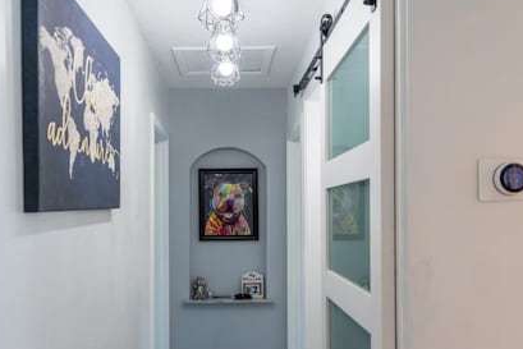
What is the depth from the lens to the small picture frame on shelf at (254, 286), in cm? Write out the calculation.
Edge pixels: (253, 271), (253, 299)
Actual size parallel to the image plane ~ 21.4 cm
Apparent size = 299 - 271 = 28 px
Focal length ~ 520 px
Depth = focal length * actual size / apparent size = 520 * 21.4 / 28 = 397.4 cm
